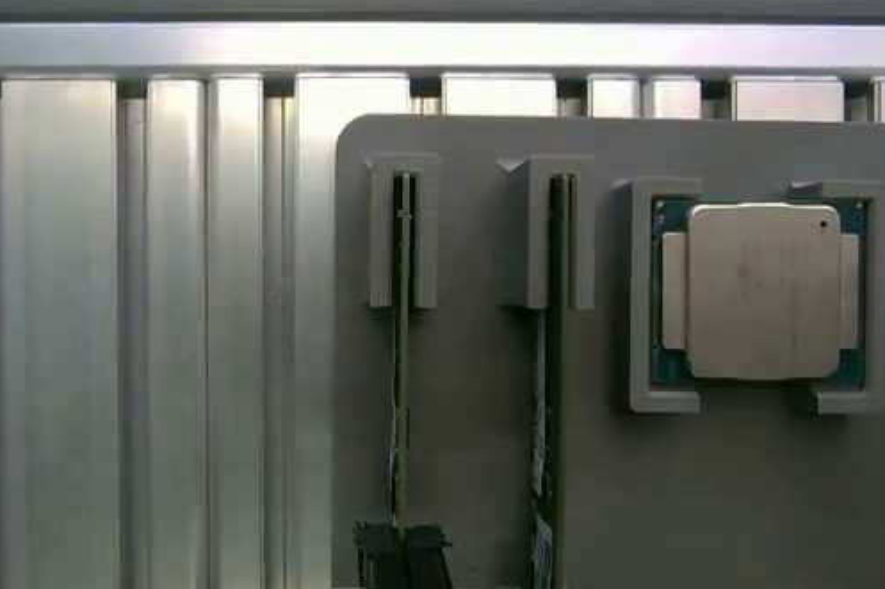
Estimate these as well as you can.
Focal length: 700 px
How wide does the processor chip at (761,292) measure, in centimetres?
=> Close to 5.1 centimetres.
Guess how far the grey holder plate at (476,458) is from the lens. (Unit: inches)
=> Roughly 7.2 inches from the viewpoint.
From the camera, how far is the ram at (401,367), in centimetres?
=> Somewhere near 16.1 centimetres.
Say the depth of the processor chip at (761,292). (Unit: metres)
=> Maybe 0.170 metres.
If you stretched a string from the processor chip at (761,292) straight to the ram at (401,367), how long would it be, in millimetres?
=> It comes to 90 millimetres.
